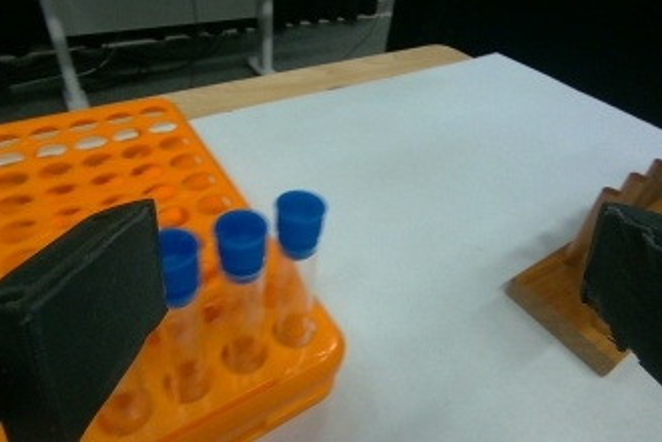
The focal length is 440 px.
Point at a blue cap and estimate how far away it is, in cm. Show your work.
Pixel: (299, 205)
Edges: (301, 191), (301, 258)
Span in the image = 258 - 191 = 67 px
Physical span: about 2.2 cm
Depth = focal length * physical span / span in the image = 440 * 2.2 / 67 = 14.4 cm
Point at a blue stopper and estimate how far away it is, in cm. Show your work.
Pixel: (179, 242)
Edges: (177, 229), (182, 305)
Span in the image = sqrt((182 - 177)^2 + (305 - 229)^2) = 76 px
Physical span: about 2.2 cm
Depth = focal length * physical span / span in the image = 440 * 2.2 / 76 = 12.7 cm
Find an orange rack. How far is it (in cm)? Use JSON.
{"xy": [67, 165], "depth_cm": 25.3}
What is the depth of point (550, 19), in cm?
100.7
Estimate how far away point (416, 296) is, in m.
0.26
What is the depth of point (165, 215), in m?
0.23
